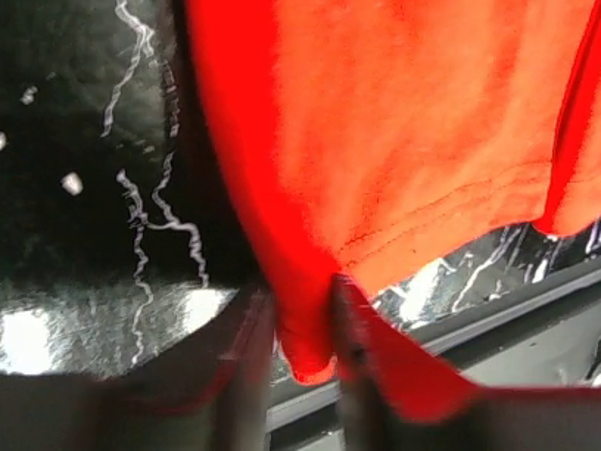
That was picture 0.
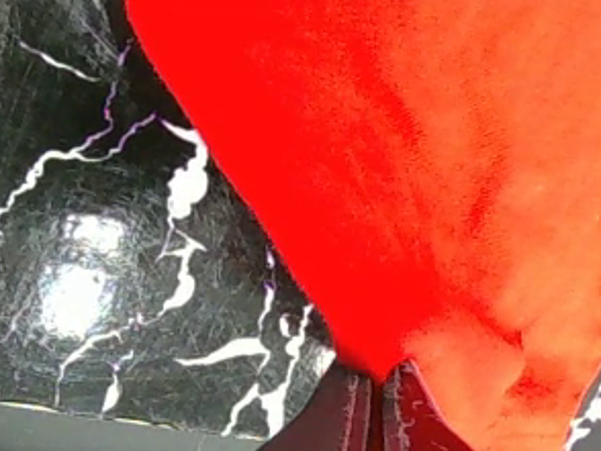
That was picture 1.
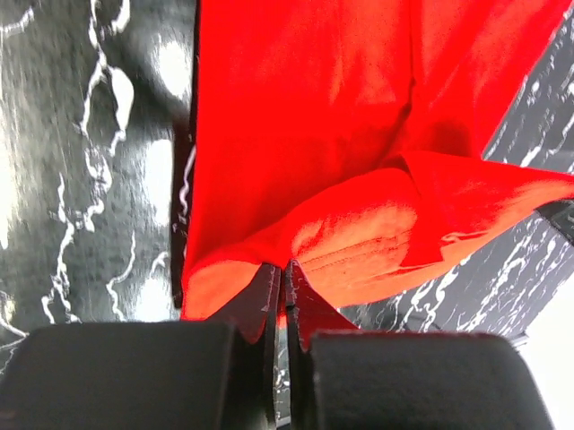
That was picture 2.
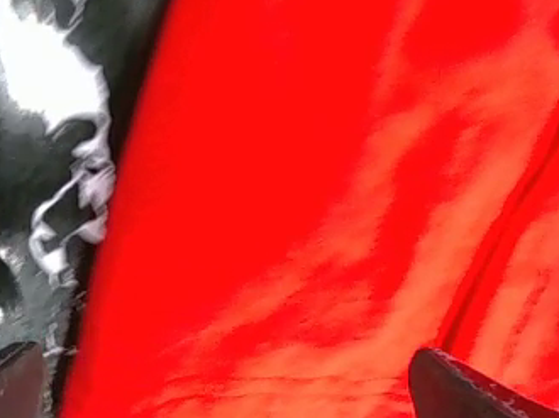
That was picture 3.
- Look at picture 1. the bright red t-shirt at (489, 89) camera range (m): 0.200
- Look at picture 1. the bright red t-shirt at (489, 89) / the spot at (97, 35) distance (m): 0.094
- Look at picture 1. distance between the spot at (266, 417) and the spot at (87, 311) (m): 0.059
